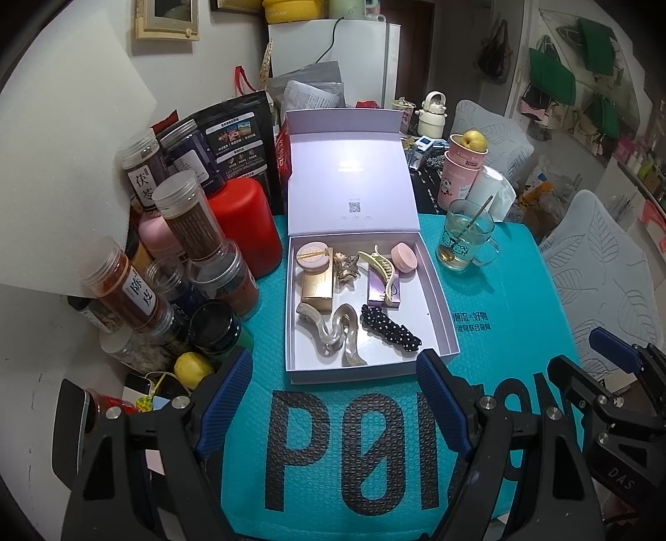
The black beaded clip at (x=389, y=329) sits 35 cm from the camera.
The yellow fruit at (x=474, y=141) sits 39 cm from the camera.
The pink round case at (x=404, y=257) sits 40 cm from the camera.
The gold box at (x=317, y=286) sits 37 cm from the camera.
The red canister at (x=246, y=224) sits 34 cm from the camera.
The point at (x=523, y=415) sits 6 cm from the camera.
